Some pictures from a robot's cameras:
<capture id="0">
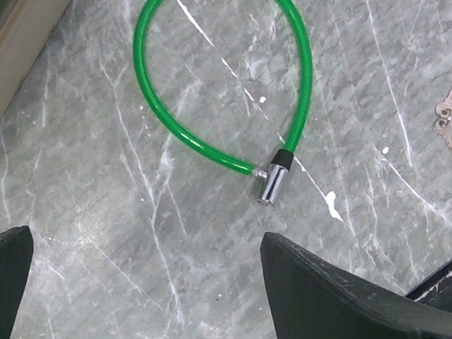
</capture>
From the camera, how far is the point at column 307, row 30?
It's about 460 millimetres away.
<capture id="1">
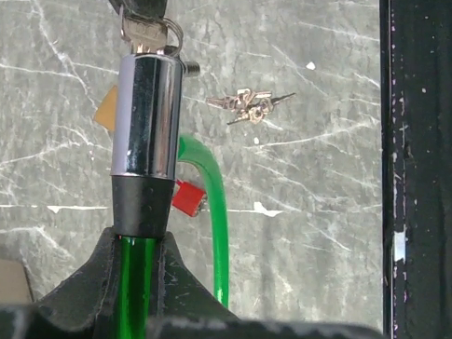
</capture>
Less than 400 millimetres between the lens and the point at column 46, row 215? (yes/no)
No
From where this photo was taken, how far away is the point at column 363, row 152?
About 466 millimetres from the camera.
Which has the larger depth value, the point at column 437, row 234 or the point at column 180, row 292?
The farther one is the point at column 437, row 234.
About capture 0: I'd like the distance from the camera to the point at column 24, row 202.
Somewhere near 383 millimetres.
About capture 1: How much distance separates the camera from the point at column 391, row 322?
It's roughly 425 millimetres from the lens.
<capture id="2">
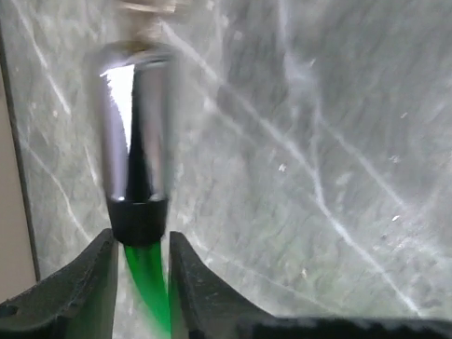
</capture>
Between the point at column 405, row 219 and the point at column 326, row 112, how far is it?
About 64 millimetres, straight-line.
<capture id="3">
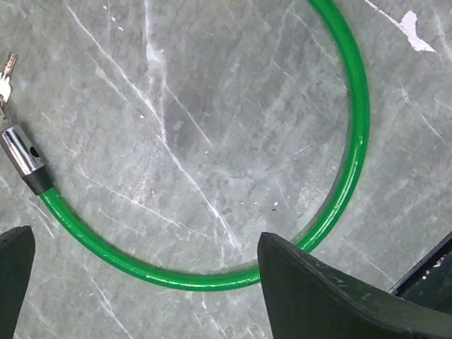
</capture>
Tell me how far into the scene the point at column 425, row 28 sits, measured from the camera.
Around 301 millimetres.
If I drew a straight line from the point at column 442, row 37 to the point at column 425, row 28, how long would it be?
Close to 13 millimetres.
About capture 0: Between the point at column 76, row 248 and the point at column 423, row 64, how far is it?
It comes to 422 millimetres.
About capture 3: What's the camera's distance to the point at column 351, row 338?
It's about 80 millimetres away.
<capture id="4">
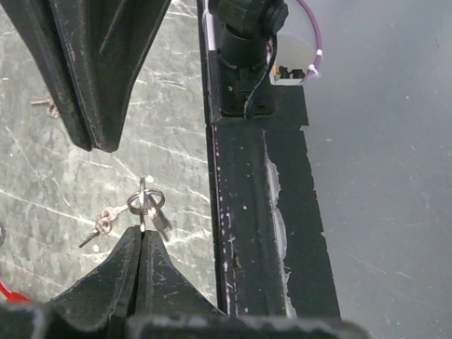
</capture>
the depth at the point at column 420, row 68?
Somewhere near 621 millimetres.
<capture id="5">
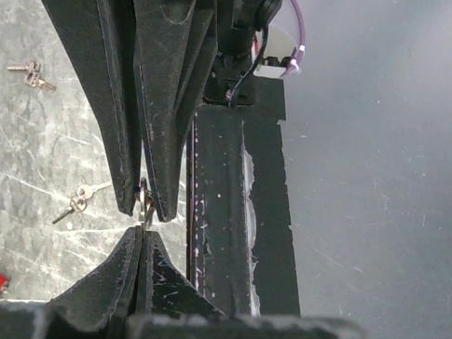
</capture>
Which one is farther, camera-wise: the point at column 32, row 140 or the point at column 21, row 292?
The point at column 32, row 140 is deeper.
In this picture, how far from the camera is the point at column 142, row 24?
I'd say 112 millimetres.
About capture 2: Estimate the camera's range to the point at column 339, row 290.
Somewhere near 227 millimetres.
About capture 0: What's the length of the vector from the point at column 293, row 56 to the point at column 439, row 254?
Around 263 millimetres.
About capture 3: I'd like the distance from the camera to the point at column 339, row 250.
It's 338 millimetres away.
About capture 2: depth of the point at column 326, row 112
Looks like 196 millimetres.
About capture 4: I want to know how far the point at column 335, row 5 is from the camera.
Its depth is about 666 millimetres.
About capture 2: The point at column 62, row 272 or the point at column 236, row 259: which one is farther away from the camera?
I think the point at column 236, row 259.
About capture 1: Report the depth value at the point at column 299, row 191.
It's roughly 473 millimetres from the lens.
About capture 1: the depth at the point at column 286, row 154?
It's 484 millimetres away.
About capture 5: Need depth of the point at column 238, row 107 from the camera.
Its depth is about 550 millimetres.
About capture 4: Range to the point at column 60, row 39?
About 138 millimetres.
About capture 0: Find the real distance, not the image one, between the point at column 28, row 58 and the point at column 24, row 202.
My estimate is 143 millimetres.
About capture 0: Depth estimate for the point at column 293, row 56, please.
The point at column 293, row 56 sits about 454 millimetres away.
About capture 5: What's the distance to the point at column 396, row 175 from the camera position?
The camera is 568 millimetres from the point at column 396, row 175.
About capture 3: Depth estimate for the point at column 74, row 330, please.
I'd say 358 millimetres.
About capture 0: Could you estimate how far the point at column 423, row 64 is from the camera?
The camera is 481 millimetres from the point at column 423, row 64.
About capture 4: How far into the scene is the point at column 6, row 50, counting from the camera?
It's about 562 millimetres away.
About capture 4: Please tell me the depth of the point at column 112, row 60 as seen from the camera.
The point at column 112, row 60 sits about 144 millimetres away.
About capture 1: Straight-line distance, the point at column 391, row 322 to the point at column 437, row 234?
They're about 99 millimetres apart.
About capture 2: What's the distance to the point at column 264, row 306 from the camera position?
Somewhere near 245 millimetres.
